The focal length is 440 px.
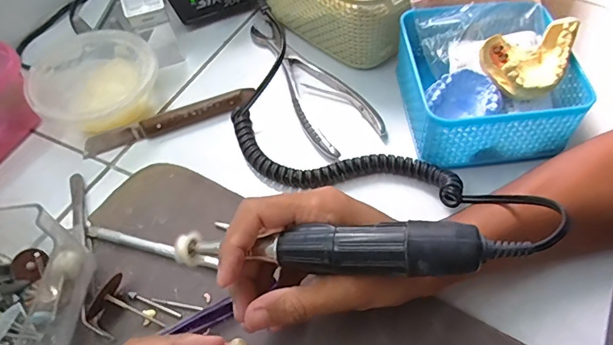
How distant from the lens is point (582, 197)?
0.920 ft

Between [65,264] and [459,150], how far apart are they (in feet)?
0.947

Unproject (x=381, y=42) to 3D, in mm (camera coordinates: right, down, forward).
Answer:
(69, -117, 395)

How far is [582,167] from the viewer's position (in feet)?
0.936

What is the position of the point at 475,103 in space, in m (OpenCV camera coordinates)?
(0.142, -0.058, 0.354)

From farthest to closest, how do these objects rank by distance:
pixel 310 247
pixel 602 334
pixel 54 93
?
pixel 54 93, pixel 602 334, pixel 310 247

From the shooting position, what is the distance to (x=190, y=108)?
1.323ft

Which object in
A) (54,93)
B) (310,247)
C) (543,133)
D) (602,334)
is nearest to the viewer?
(310,247)

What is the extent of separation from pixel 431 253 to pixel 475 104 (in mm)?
190

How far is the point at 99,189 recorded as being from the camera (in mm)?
381

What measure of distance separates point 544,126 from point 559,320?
14.2cm

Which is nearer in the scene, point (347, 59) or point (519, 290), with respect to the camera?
point (519, 290)

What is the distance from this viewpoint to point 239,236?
237 mm

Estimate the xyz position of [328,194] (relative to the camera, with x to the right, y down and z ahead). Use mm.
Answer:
(13, 13, 252)

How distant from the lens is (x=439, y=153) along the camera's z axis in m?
0.341

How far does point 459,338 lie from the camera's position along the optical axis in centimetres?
27.5

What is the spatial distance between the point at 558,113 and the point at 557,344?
163 millimetres

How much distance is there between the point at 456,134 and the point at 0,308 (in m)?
0.329

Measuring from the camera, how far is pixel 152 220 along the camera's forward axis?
35.5 cm

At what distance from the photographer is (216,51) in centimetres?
47.6

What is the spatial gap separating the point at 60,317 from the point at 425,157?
278 millimetres

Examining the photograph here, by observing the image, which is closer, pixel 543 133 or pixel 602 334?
pixel 602 334

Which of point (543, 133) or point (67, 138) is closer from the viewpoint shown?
point (543, 133)
